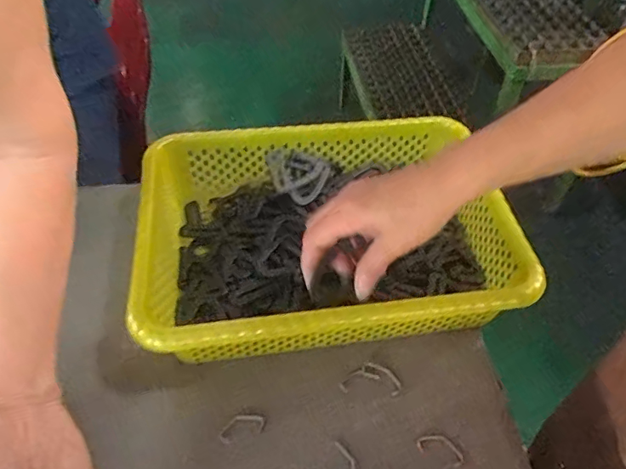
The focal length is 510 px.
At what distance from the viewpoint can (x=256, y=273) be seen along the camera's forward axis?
514mm

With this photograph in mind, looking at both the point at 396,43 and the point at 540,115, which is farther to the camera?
the point at 396,43

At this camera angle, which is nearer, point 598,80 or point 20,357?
point 598,80

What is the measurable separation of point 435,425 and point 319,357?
0.120 meters

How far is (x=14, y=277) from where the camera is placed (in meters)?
0.417

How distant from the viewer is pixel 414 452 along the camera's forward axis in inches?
16.84

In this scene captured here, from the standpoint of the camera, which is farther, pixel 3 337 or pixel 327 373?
pixel 327 373

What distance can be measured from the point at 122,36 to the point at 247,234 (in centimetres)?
56.9

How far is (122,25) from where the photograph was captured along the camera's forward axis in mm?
893

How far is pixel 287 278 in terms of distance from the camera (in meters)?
0.509

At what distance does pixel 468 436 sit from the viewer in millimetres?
435

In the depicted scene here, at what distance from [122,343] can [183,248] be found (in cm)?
11.5

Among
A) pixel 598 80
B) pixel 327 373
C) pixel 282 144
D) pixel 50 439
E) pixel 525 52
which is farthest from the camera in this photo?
pixel 525 52

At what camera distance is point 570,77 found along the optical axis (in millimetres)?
336

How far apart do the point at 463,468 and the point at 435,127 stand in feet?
1.172

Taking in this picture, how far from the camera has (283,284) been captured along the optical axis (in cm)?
50.7

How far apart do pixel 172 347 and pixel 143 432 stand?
9.3cm

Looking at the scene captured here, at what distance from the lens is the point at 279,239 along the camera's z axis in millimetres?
542

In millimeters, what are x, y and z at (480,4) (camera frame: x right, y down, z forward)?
(400, -550, 1205)

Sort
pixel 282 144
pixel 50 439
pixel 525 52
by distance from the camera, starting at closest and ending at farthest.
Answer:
1. pixel 50 439
2. pixel 282 144
3. pixel 525 52

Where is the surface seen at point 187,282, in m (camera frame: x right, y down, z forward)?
(-0.124, 0.048, 0.515)

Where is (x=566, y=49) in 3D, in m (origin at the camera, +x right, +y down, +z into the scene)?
(0.535, -0.391, 1.057)

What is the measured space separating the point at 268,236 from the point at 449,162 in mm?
245
